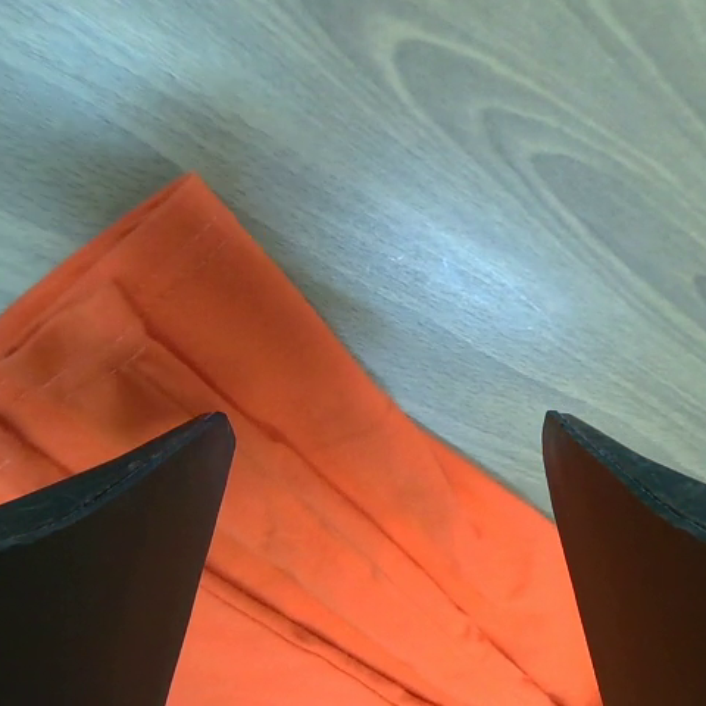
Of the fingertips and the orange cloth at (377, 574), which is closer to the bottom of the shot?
the orange cloth at (377, 574)
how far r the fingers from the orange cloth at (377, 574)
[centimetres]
9.9
